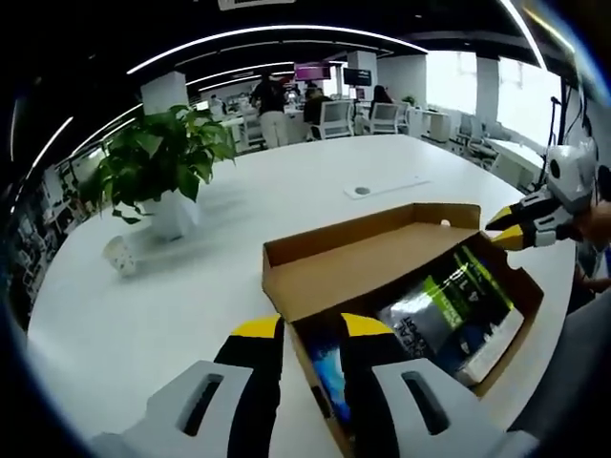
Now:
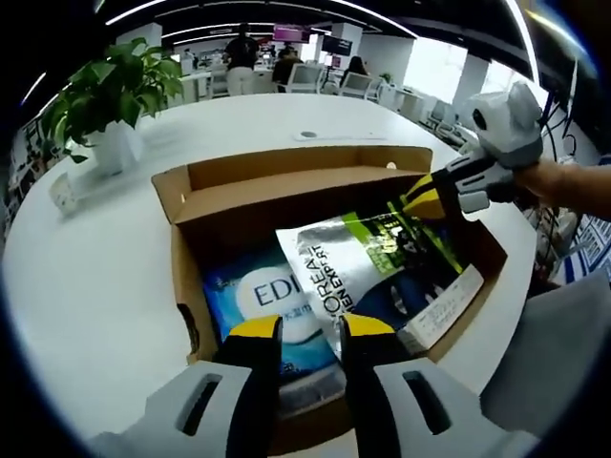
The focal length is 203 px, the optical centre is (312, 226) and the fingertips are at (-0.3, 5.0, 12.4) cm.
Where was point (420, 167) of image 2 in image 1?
[472, 224]
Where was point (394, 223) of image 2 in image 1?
[462, 278]
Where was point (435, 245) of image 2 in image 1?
[494, 288]
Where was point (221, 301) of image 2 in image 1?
[324, 368]
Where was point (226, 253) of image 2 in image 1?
[326, 331]
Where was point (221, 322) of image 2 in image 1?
[329, 385]
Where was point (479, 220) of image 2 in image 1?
[521, 268]
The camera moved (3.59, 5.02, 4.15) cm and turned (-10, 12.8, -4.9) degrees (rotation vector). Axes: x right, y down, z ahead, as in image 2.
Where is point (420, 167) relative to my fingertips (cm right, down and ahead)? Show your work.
Same point in image 1: (472, 224)
Lens distortion: too large to triangulate
Estimated depth ≈ 24.6 cm
Right of the camera ≈ 15.2 cm
Down from the camera ≈ -8.3 cm
From the fingertips = (right, down, depth) - fingertips = (15.2, -8.3, 24.6) - (-0.3, 5.0, 12.4) = (15.5, -13.3, 12.2) cm
Between the fingers? no
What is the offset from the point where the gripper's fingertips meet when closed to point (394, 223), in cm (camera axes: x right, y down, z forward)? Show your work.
Same point in image 1: (462, 278)
Lens distortion: too large to triangulate
Estimated depth ≈ 19.3 cm
Right of the camera ≈ 8.3 cm
Down from the camera ≈ -0.3 cm
From the fingertips = (right, down, depth) - fingertips = (8.3, -0.3, 19.3) - (-0.3, 5.0, 12.4) = (8.6, -5.3, 6.9) cm
Between the fingers? no
